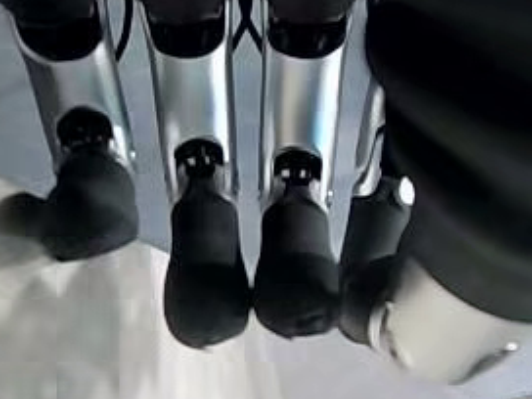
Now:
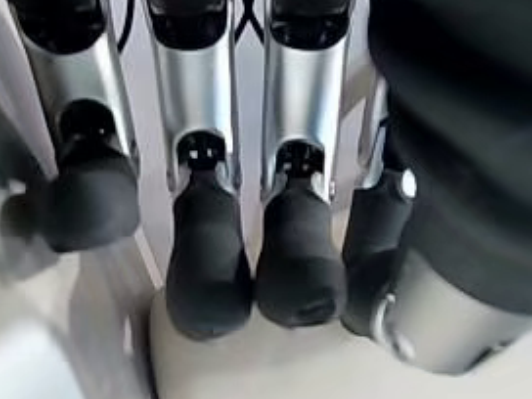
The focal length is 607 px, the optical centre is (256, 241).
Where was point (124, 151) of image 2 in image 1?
on the gripper
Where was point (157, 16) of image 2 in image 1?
on the gripper
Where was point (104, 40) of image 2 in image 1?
on the gripper
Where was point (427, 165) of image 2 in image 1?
on the gripper
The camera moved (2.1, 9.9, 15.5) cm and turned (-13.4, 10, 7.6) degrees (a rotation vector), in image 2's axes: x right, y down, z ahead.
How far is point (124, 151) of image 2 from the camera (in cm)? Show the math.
Same point in image 1: it moves with the camera, so can't triangulate
Depth by eye ≈ 12.5 cm
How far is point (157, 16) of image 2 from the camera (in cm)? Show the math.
Same point in image 1: it moves with the camera, so can't triangulate
Depth by eye ≈ 12.9 cm
